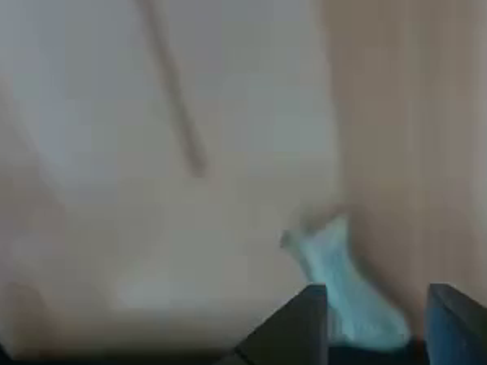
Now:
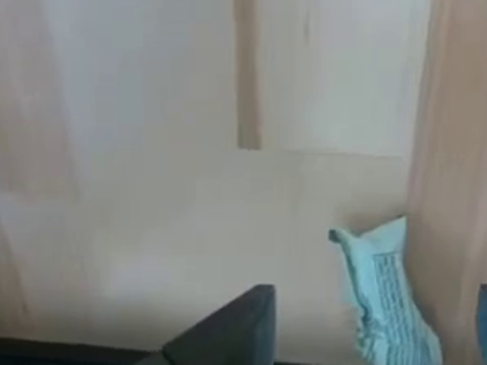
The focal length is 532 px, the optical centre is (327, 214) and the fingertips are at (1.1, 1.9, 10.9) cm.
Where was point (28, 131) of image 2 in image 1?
[18, 187]
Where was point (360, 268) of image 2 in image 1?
[315, 264]
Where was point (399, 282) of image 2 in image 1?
[351, 270]
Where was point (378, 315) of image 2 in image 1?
[339, 300]
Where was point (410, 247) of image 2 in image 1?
[355, 237]
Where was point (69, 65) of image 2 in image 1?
[36, 130]
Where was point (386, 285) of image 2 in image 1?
[341, 274]
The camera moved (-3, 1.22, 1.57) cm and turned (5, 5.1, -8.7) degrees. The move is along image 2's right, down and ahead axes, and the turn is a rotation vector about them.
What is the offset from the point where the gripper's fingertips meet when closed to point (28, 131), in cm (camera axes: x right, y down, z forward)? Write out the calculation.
Match in image 1: (18, 187)
Lens distortion: small
With the camera's turn undone = (18, 187) rotated by (-5, -5.1, 8.7) degrees = (-42, 180)
Parallax in x = -42 - 28 = -70 px
Pixels from centre = -42 - 327 = -369 px
Depth = (focal length · move right - pixels from centre · move ahead) / parallax = (532 · (-3) - (-369) · 1.57) / (-70) = (-1596 - (-579.33)) / (-70) = -1016.67 / (-70) = 14.5 cm
Right of the camera = (x - centre x) · depth / focal length = (28 - 327) · 14.5 / 532 = -8.1 cm
Down from the camera = (y - centre y) · depth / focal length = (131 - 214) · 14.5 / 532 = -2.3 cm
Offset = (right, down, depth) - fingertips = (-8.1, -2.3, 14.5) - (1.1, 1.9, 10.9) = (-9.2, -4.2, 3.6) cm
Between the fingers? no
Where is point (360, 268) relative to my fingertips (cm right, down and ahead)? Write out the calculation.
Match in image 1: (315, 264)
Lens distortion: small
With the camera's turn undone = (315, 264) rotated by (-5, -5.1, 8.7) degrees = (256, 306)
Parallax in x = 256 - 360 = -104 px
Pixels from centre = 256 - 327 = -71 px
Depth = (focal length · move right - pixels from centre · move ahead) / parallax = (532 · (-3) - (-71) · 1.57) / (-104) = (-1596 - (-111.47)) / (-104) = -1484.53 / (-104) = 14.3 cm
Right of the camera = (x - centre x) · depth / focal length = (360 - 327) · 14.3 / 532 = 0.9 cm
Down from the camera = (y - centre y) · depth / focal length = (268 - 214) · 14.3 / 532 = 1.5 cm
Offset = (right, down, depth) - fingertips = (0.9, 1.5, 14.3) - (1.1, 1.9, 10.9) = (-0.2, -0.4, 3.4) cm
Between the fingers? no
